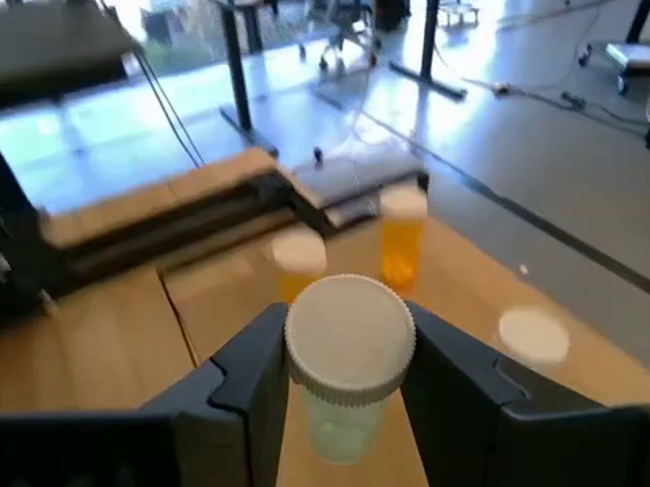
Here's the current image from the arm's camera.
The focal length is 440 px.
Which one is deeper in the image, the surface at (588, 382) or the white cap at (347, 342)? surface at (588, 382)
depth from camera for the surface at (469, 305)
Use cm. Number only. 27
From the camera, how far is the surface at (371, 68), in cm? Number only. 333
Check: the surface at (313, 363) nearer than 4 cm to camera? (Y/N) N
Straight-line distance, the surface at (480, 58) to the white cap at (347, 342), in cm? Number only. 375
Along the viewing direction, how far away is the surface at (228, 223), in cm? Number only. 57
